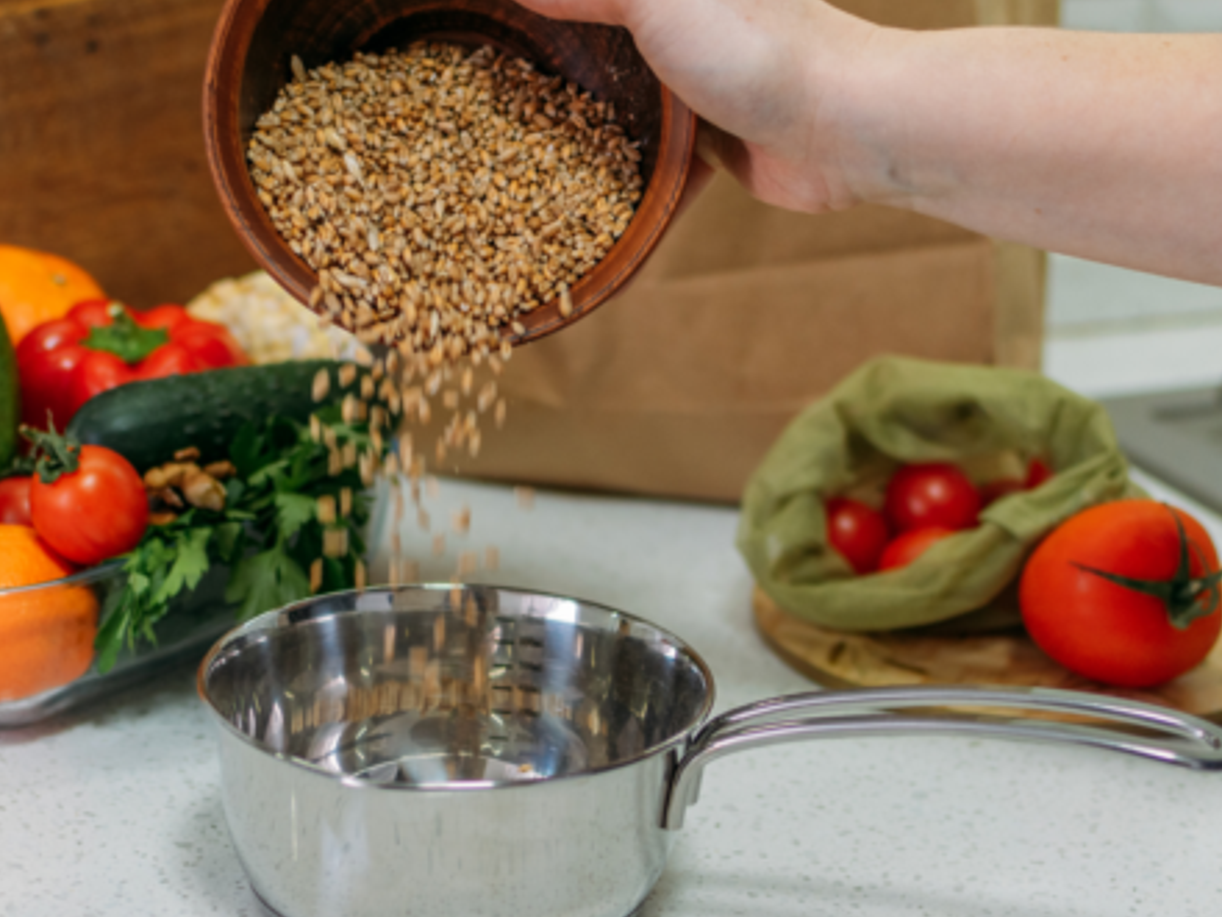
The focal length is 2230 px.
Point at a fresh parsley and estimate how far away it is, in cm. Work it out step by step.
Location: (248, 534)
Opposite edges: (98, 643), (367, 445)
Size in the image = √((367 − 98)² + (643 − 445)²) = 334 px
True size ≈ 13.1 cm
Distance = focal length × true size / size in the image = 2230 × 13.1 / 334 = 87.5 cm
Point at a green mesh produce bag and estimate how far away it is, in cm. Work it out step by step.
Location: (923, 432)
Opposite edges: (742, 551), (1109, 426)
Size in the image = √((1109 − 742)² + (551 − 426)²) = 388 px
True size ≈ 16.7 cm
Distance = focal length × true size / size in the image = 2230 × 16.7 / 388 = 96.0 cm
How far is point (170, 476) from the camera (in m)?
0.89
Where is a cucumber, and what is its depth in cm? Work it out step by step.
Location: (195, 409)
Opposite edges: (70, 434), (337, 373)
Size in the image = √((337 − 70)² + (434 − 373)²) = 274 px
True size ≈ 11.2 cm
Distance = focal length × true size / size in the image = 2230 × 11.2 / 274 = 91.2 cm
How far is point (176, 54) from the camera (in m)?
1.14
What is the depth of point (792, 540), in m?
0.94
